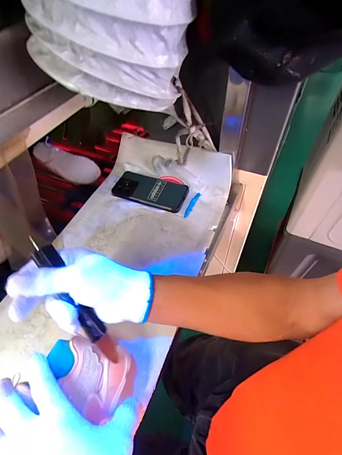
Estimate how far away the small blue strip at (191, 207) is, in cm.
55.6
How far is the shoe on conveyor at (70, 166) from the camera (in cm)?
65.4
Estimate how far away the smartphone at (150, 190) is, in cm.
57.2
